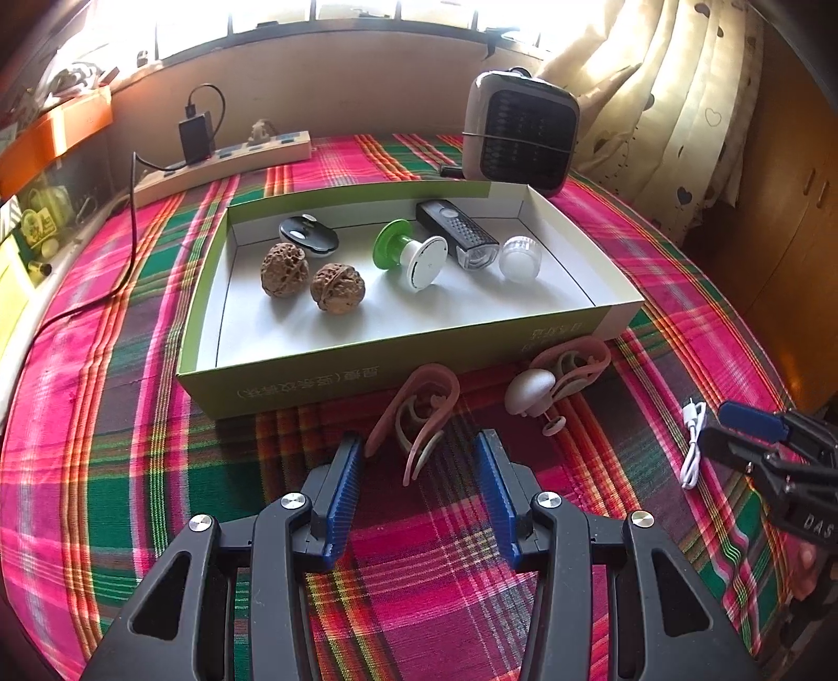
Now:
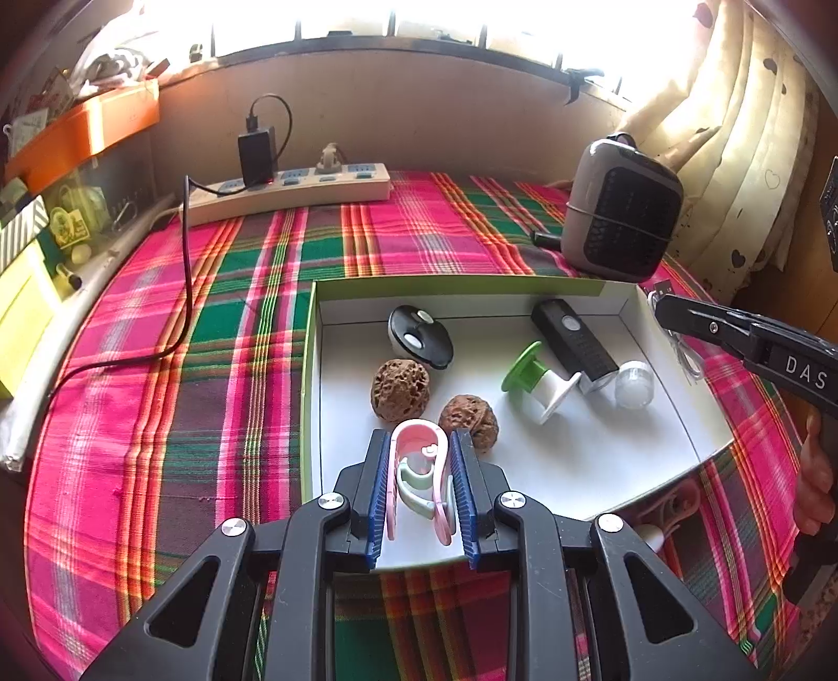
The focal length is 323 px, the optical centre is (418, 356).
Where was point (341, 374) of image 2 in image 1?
[249, 275]
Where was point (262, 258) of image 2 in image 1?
[198, 214]
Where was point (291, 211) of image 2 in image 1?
[226, 179]
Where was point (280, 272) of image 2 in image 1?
[211, 220]
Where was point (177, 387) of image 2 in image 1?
[124, 311]
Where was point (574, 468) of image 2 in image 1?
[449, 322]
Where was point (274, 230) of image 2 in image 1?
[210, 194]
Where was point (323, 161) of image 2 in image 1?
[253, 134]
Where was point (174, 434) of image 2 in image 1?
[119, 343]
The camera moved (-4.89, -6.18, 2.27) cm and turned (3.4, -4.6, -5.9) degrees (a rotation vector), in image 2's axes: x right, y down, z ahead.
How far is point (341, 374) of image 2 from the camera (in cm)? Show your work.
Same point in image 1: (249, 275)
Lens distortion: too large to triangulate
Depth by eye ≈ 17.2 cm
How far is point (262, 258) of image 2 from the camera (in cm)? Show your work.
Same point in image 1: (198, 214)
Lens distortion: too large to triangulate
Depth by eye ≈ 24.3 cm
